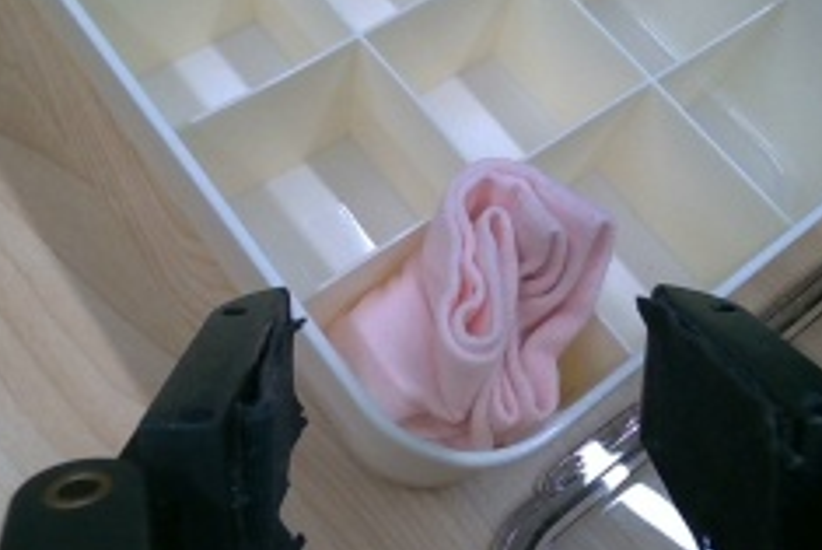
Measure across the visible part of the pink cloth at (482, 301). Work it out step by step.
Physical size: about 4.4 cm
Endpoints: (420, 248), (553, 362)
Apparent size = sqrt((553 - 420)^2 + (362 - 248)^2) = 175 px
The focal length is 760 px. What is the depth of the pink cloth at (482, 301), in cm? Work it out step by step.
Depth = focal length * physical size / apparent size = 760 * 4.4 / 175 = 19.1 cm
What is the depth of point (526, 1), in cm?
24.5
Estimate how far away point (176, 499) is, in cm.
7.3
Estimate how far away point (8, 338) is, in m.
0.219
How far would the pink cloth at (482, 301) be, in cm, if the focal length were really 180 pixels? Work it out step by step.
Depth = focal length * physical size / apparent size = 180 * 4.4 / 175 = 4.5 cm
